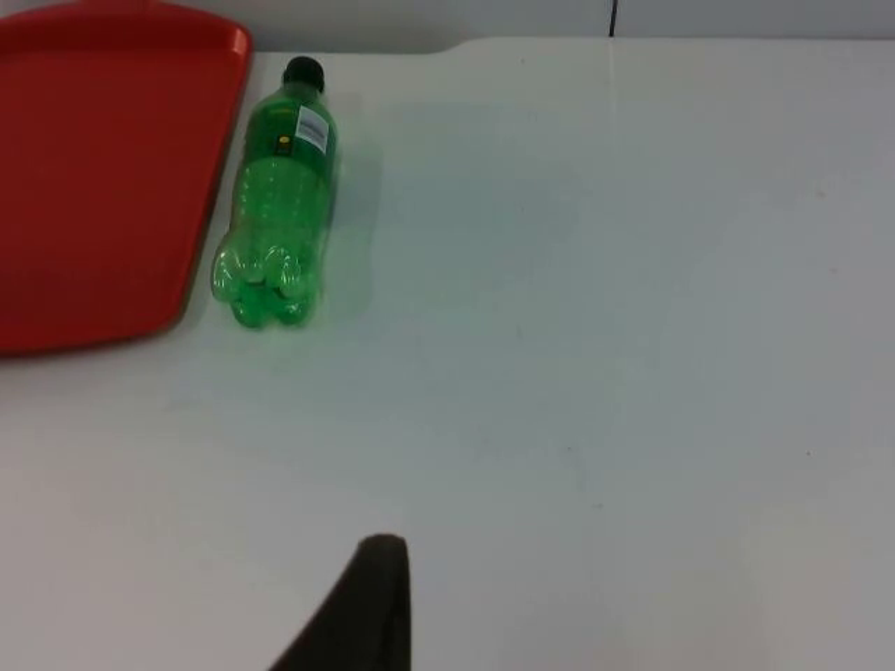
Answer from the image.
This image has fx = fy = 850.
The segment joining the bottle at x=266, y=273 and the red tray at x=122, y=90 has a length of 295 millimeters.
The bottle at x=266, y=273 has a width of 58 millimeters.
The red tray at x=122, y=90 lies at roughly 679 millimeters from the camera.
